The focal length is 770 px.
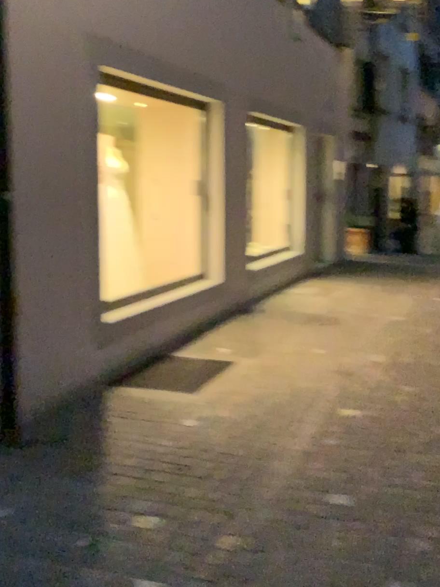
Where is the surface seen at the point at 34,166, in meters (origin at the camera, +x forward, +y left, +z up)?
(4.36, 1.06, 0.72)

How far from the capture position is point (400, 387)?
4792 millimetres

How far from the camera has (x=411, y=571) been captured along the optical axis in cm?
266

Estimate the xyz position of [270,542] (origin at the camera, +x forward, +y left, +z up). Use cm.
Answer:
(290, -18, -91)

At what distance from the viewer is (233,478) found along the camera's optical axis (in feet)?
11.5

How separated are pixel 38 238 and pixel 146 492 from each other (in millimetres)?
1749

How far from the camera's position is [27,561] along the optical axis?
272 cm

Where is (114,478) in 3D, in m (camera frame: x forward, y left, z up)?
(3.49, 0.47, -0.82)

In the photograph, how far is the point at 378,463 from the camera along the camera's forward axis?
3.62 m

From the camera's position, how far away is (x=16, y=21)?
4.09 m

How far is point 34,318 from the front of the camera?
4.42 metres

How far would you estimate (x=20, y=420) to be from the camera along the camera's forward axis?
4262 millimetres

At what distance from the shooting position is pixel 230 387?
4.97 metres
